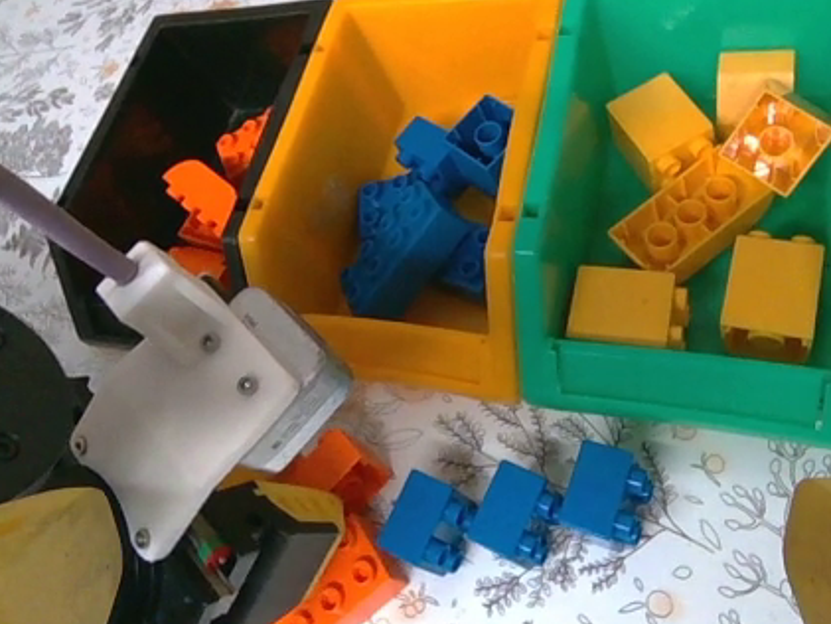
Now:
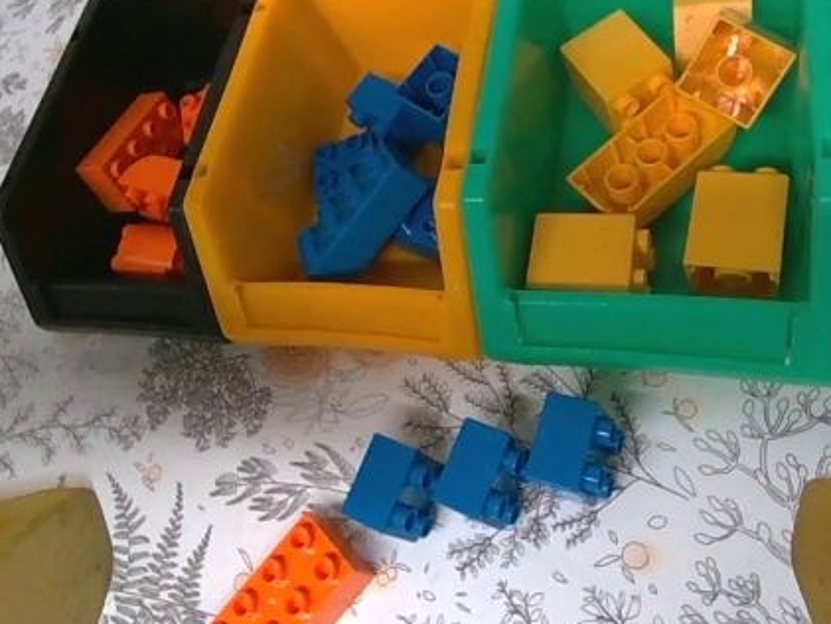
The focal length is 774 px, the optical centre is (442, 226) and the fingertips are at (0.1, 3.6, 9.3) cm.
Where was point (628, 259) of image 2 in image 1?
[667, 316]
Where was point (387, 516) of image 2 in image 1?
[421, 550]
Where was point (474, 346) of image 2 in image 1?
[514, 391]
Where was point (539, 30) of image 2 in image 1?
[587, 88]
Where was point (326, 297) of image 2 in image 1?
[371, 333]
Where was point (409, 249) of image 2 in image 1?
[451, 291]
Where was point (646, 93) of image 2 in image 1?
[688, 155]
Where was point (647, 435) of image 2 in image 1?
[675, 487]
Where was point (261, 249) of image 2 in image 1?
[309, 282]
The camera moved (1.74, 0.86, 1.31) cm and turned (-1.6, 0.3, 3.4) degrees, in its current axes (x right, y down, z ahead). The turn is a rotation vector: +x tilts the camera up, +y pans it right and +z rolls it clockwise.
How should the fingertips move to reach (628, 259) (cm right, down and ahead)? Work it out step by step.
Match in image 1: (667, 316)
Lens distortion: small
Without the rotation = (667, 316) rotated by (1.6, -0.3, -3.4) degrees = (666, 281)
Parallax in x = 666 - 628 = 38 px
Pixels from centre = 666 - 442 = 224 px
Depth = (focal length · move right - pixels from centre · move ahead) / parallax = (774 · 1.74 - 224 · 1.31) / 38 = (1346.76 - 293.44) / 38 = 1053.32 / 38 = 27.7 cm
Right of the camera = (x - centre x) · depth / focal length = (628 - 442) · 27.7 / 774 = 6.7 cm
Down from the camera = (y - centre y) · depth / focal length = (259 - 226) · 27.7 / 774 = 1.2 cm
From the fingertips = (right, down, depth) - fingertips = (6.7, 1.2, 27.7) - (0.1, 3.6, 9.3) = (6.6, -2.4, 18.4) cm
Between the fingers? no
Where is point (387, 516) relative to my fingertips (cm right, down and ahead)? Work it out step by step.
Match in image 1: (421, 550)
Lens distortion: small
Without the rotation = (421, 550) rotated by (1.6, -0.3, -3.4) degrees = (436, 526)
Parallax in x = 436 - 387 = 49 px
Pixels from centre = 436 - 442 = -6 px
Depth = (focal length · move right - pixels from centre · move ahead) / parallax = (774 · 1.74 - (-6) · 1.31) / 49 = (1346.76 - (-7.86)) / 49 = 1354.62 / 49 = 27.6 cm
Right of the camera = (x - centre x) · depth / focal length = (387 - 442) · 27.6 / 774 = -2.0 cm
Down from the camera = (y - centre y) · depth / focal length = (516 - 226) · 27.6 / 774 = 10.3 cm
From the fingertips = (right, down, depth) - fingertips = (-2.0, 10.3, 27.6) - (0.1, 3.6, 9.3) = (-2.1, 6.7, 18.3) cm
Between the fingers? no
